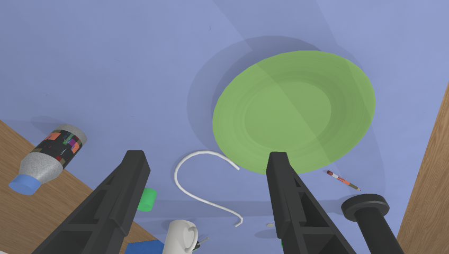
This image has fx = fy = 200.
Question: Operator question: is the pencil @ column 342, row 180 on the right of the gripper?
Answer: yes

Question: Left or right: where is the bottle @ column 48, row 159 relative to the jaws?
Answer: left

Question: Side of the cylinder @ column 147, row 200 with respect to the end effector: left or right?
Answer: left

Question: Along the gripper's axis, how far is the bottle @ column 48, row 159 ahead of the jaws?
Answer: 11.9 cm

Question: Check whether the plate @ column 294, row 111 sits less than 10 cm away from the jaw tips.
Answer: no

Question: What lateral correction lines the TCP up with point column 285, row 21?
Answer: 7.7 cm right

